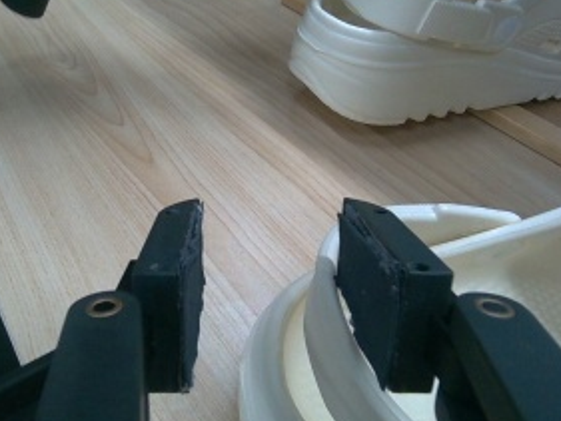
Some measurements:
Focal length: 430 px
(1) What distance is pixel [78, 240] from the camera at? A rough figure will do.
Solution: That's 21 centimetres.
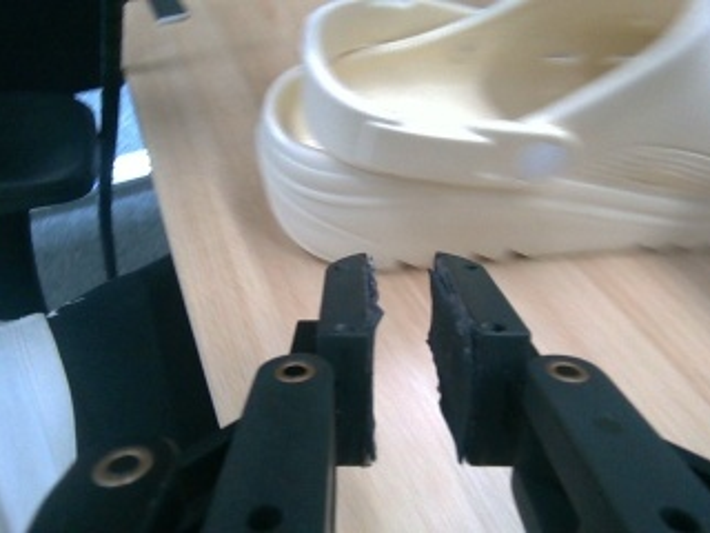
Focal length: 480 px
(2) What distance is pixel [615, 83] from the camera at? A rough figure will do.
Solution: That's 15 centimetres.
